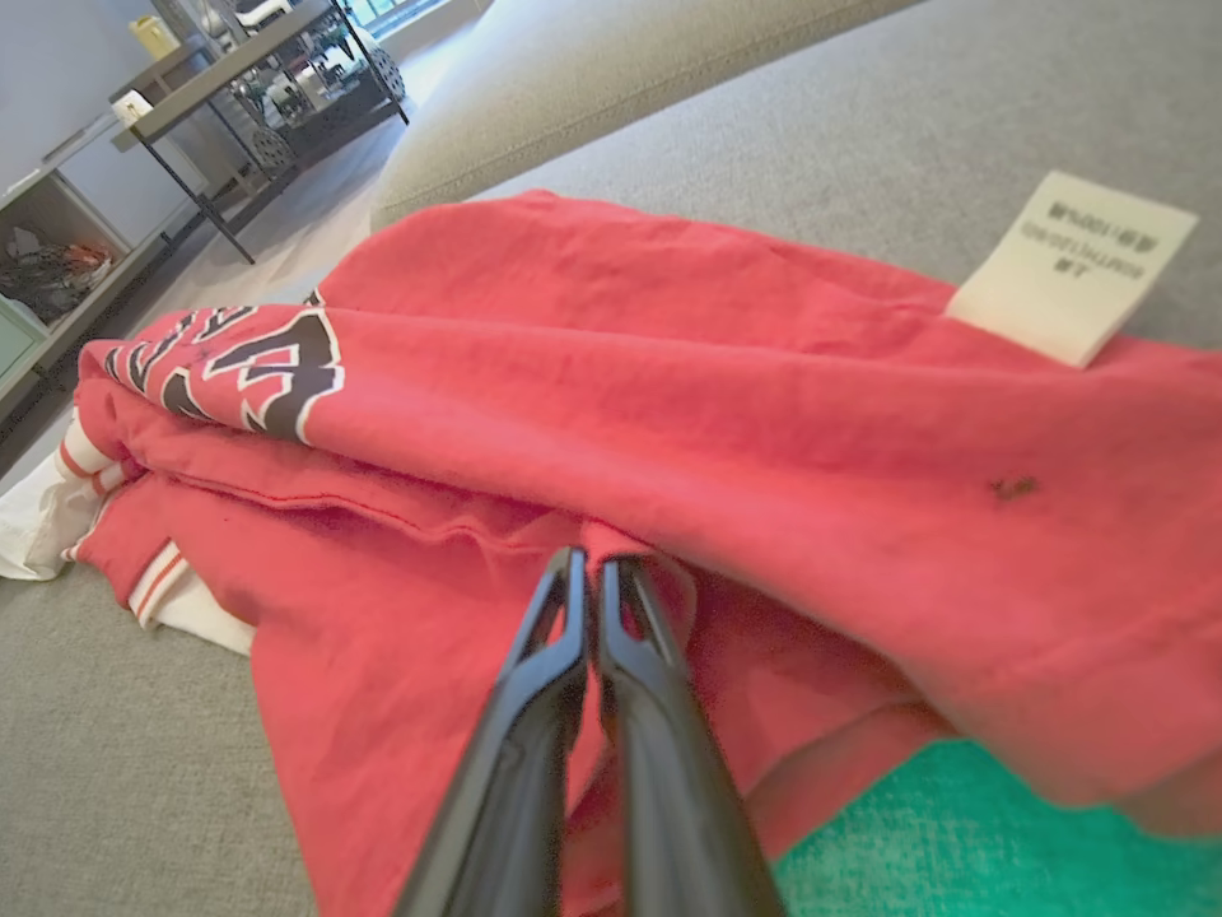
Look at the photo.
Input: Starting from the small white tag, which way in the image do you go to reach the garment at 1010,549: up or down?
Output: down
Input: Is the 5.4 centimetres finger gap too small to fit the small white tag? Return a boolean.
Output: false
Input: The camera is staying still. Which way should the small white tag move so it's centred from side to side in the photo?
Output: left
